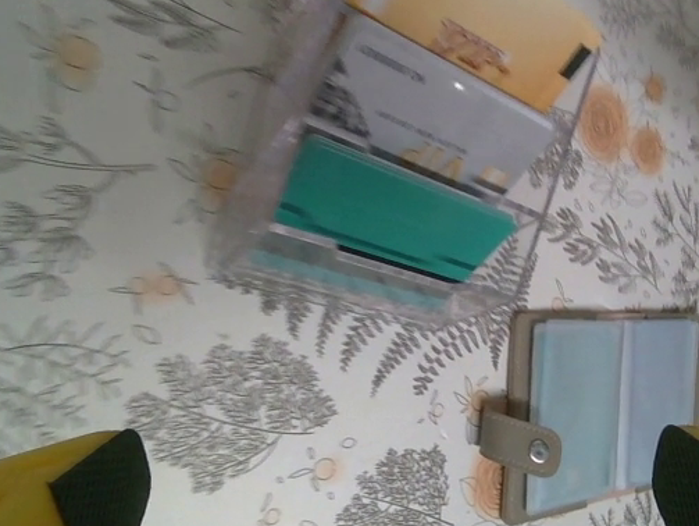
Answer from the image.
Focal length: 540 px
Question: Camera distance of the grey-white card near [438, 107]? A rough figure will do. Tell me briefly.
Answer: 18 centimeters or so.

Question: closest to cam between the point at [68, 315] and the point at [487, 466]? Answer in a sentence.
Answer: The point at [68, 315] is nearer.

Question: camera distance: the tan-orange credit card near [477, 14] less than the point at [627, 41]?
Answer: Yes

Question: Of the two, the point at [523, 388] and the point at [185, 404], which is closest to the camera? Answer in a sentence.
Answer: The point at [185, 404] is in front.

Question: What's the camera depth reading for the point at [614, 383]? A rough figure will do. Tell me briefly.
Answer: About 28 centimeters.

Question: What depth would a depth sensor at the camera report for the point at [141, 285]? A rough figure will do. Answer in a sentence.
Answer: I'd estimate 19 centimeters.

Question: Please give distance of the tan-orange credit card near [477, 14] from the point at [68, 315]. A rough figure will do. Tell me briefly.
Answer: About 16 centimeters apart.

